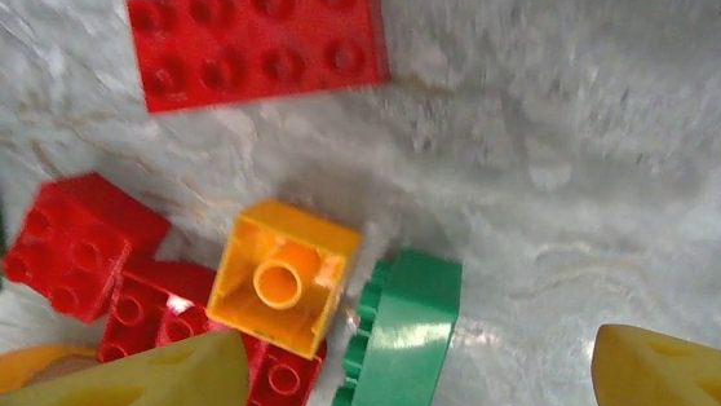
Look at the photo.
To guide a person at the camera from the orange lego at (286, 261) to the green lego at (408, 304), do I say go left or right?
right
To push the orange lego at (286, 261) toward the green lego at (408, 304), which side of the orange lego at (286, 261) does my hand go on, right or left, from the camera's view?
left
